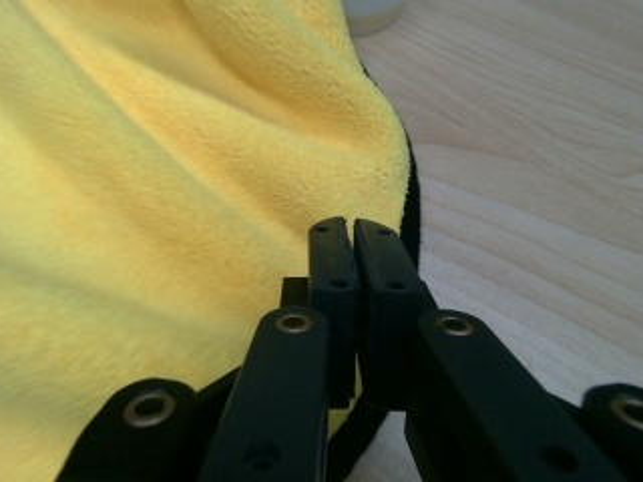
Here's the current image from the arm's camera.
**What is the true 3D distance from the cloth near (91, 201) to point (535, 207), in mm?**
about 142 mm

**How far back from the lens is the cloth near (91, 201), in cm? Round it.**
about 12 cm

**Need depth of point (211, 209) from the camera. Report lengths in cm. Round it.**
about 12 cm

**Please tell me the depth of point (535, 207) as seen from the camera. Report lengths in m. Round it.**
about 0.15 m

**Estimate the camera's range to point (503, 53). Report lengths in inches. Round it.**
about 8 in

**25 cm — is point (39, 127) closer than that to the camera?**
yes

